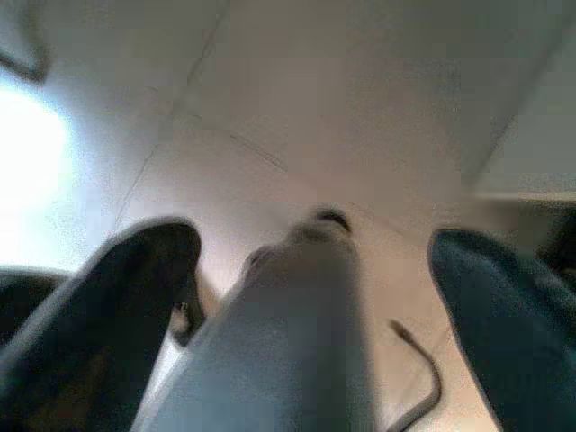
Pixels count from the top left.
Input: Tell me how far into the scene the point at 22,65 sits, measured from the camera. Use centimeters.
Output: 64.5 centimeters.
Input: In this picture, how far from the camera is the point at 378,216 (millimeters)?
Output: 586 millimeters.
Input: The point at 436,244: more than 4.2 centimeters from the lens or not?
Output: Yes.
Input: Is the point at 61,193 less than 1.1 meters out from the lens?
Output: Yes.
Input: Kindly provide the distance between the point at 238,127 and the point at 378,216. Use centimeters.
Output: 27.2 centimeters.
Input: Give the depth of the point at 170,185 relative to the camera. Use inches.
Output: 24.7 inches.
